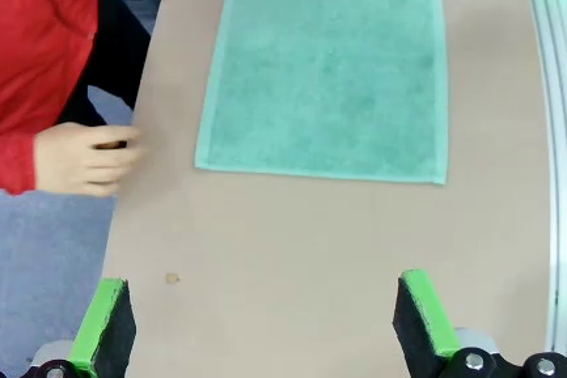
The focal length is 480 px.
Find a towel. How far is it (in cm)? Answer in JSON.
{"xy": [333, 71], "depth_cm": 65.7}
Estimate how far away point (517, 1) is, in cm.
65.6
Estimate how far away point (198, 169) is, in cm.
64.1
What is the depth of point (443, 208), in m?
0.580
